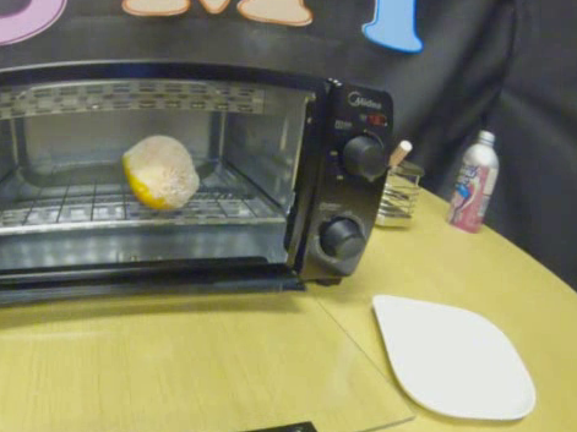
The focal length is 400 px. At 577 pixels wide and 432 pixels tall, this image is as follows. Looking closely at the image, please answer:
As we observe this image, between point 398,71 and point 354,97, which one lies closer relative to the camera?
point 354,97

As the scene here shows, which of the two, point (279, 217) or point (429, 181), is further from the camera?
point (429, 181)

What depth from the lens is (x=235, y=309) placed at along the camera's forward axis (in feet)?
0.989

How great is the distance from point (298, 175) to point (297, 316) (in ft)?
0.407

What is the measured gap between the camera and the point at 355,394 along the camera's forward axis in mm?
225

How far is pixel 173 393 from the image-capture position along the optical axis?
0.653 feet

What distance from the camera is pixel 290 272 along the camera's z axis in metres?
0.317

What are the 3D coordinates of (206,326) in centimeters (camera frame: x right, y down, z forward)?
(-5.8, 9.0, 27.3)

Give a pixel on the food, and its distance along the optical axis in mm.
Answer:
[159, 171], 257 mm

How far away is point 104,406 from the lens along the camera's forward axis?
6.96 inches

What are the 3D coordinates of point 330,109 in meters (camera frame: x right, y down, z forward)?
(0.033, -0.087, 0.275)

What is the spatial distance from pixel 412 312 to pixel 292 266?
0.119 metres

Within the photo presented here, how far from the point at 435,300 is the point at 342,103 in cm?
23.3

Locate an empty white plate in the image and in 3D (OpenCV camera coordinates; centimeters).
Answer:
(453, 357), at (13.6, 11.3, 27.9)

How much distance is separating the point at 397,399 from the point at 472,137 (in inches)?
37.95

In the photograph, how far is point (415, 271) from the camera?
448 millimetres

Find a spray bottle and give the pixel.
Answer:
[473,182]

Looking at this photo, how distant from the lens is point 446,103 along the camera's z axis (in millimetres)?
917

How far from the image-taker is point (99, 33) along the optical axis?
60.7 centimetres

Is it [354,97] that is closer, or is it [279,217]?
[354,97]
